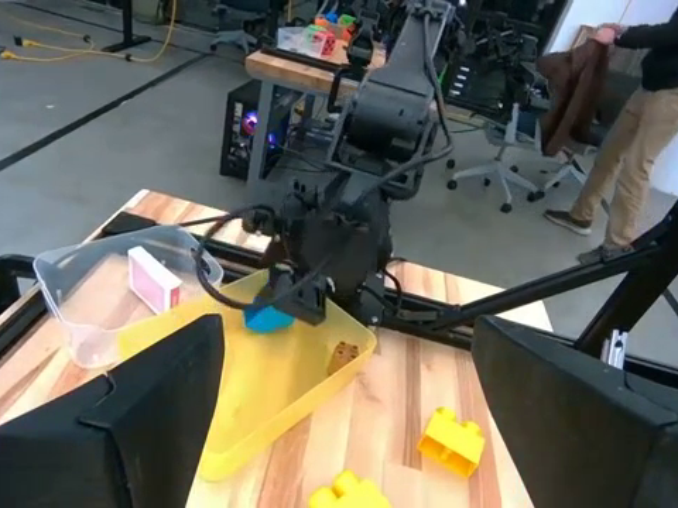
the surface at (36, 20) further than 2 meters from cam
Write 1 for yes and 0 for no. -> 1
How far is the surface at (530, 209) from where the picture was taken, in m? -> 3.24 meters.
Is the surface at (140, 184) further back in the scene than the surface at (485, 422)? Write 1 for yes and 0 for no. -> 1
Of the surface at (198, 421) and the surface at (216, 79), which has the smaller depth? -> The surface at (198, 421).
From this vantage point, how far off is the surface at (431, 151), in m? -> 0.39 meters.
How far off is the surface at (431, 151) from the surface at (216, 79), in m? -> 3.99 meters.
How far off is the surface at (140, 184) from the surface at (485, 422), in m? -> 2.23 meters.
